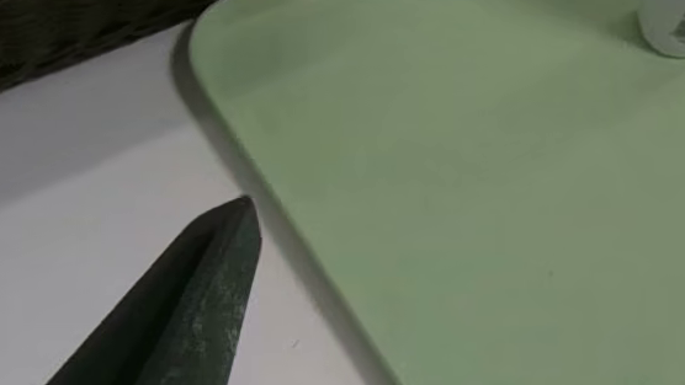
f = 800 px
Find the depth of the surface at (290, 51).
approximately 37.6cm

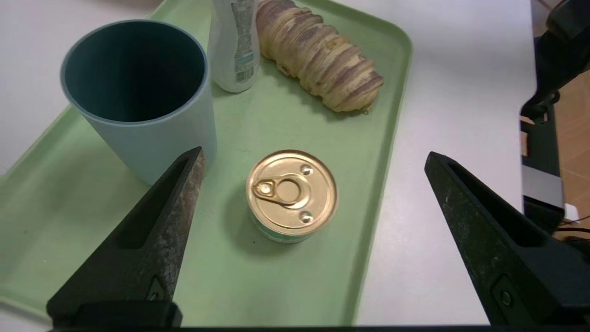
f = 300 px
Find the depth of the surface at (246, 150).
approximately 25.9cm

